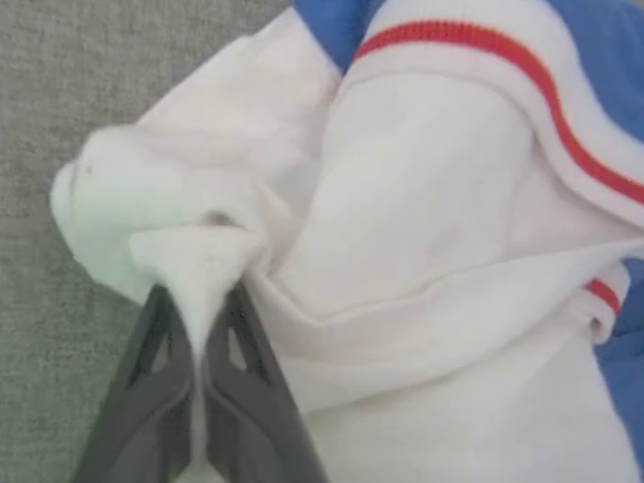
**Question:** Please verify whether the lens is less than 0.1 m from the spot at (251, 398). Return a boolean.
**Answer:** True

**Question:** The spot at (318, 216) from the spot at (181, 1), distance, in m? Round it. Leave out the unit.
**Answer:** 0.06

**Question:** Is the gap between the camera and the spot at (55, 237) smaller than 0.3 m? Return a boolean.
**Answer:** True

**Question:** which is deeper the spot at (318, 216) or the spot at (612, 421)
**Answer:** spot at (612, 421)

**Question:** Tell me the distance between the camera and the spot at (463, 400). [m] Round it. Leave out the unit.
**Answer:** 0.11

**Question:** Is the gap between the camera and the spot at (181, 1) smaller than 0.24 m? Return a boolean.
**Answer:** True

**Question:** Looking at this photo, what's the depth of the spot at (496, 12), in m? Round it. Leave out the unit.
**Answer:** 0.10

